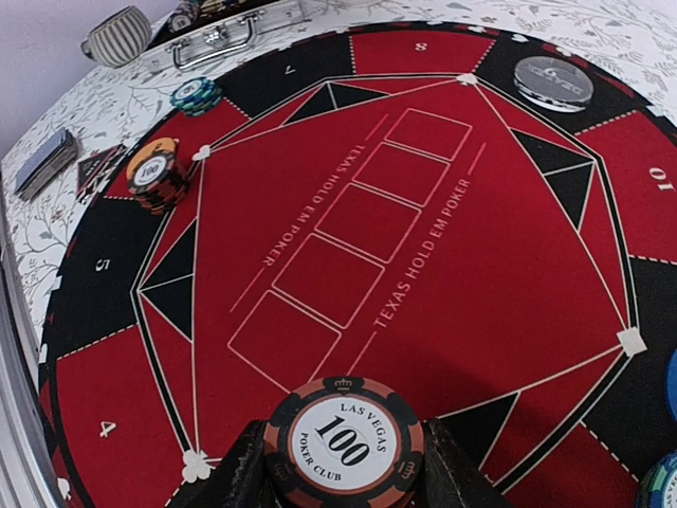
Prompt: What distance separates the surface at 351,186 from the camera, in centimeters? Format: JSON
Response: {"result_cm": 19.9}

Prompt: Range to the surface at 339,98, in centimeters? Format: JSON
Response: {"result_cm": 24.6}

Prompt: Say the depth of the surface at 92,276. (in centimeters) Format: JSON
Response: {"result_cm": 21.1}

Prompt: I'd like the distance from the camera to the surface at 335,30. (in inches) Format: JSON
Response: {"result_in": 12.5}

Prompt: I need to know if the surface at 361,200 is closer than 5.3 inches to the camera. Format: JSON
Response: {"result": false}

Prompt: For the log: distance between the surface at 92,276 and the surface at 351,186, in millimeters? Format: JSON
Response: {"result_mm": 187}

